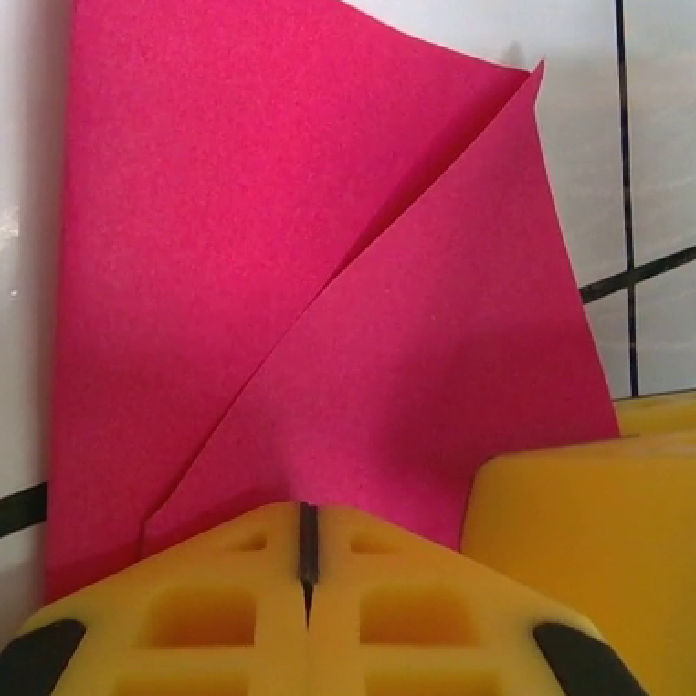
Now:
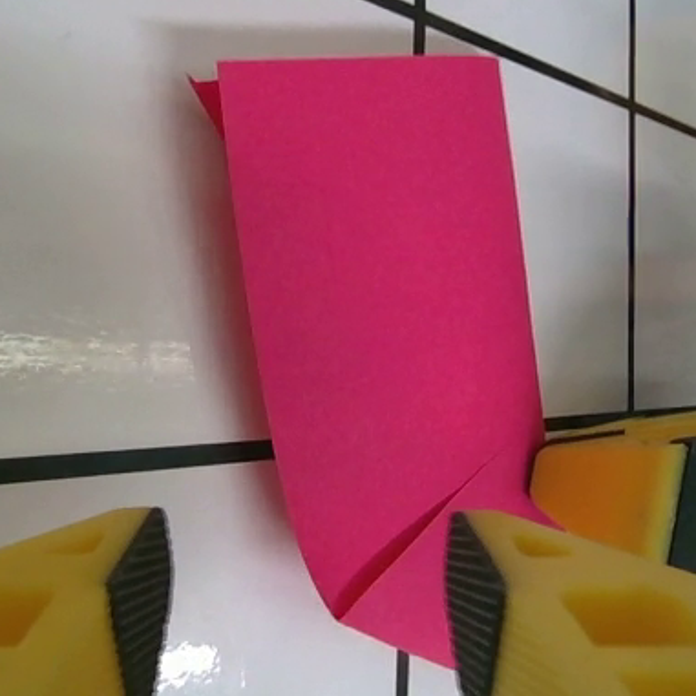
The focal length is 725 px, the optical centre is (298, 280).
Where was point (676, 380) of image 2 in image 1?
[678, 217]
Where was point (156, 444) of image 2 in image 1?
out of view
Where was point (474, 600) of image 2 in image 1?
on the gripper
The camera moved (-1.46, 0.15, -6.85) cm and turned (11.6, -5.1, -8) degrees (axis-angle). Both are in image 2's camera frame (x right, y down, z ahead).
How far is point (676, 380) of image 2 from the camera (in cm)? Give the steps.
In image 1: (678, 217)
Lens distortion: small
Without the rotation = (678, 217) rotated by (-11.6, 5.1, 8) degrees = (764, 426)
Parallax in x = 764 - 676 = 88 px
Pixels from centre = 764 - 298 = 466 px
Depth = (focal length · move right - pixels from centre · move ahead) / parallax = (725 · (-1.46) - 466 · (-6.85)) / 88 = (-1058.5 - (-3192.1)) / 88 = 2133.6 / 88 = 24.2 cm
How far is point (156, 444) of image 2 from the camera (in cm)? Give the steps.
In image 1: out of view, so can't triangulate
Depth by eye ≈ 12.8 cm
